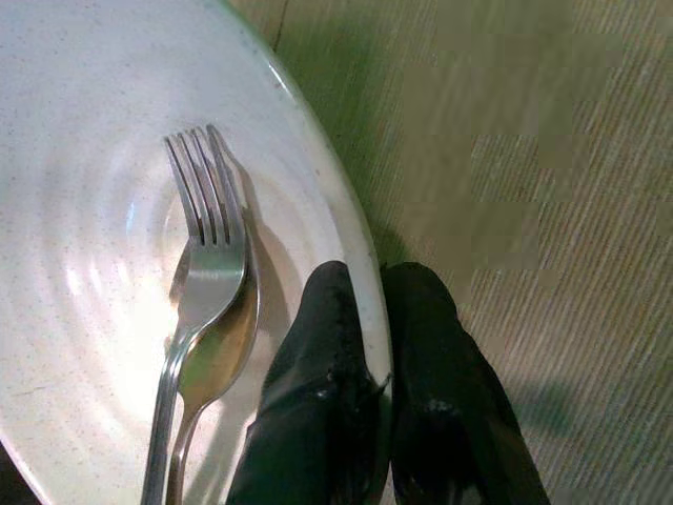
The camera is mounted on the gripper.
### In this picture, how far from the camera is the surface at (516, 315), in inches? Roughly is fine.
About 4 in.

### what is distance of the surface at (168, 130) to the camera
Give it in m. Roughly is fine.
About 0.13 m.

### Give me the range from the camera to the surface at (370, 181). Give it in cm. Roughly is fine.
About 12 cm.

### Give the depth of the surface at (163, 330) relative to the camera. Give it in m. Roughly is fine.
About 0.16 m.

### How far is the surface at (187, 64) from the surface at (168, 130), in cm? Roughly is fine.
About 3 cm.

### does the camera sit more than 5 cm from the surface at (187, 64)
Yes.

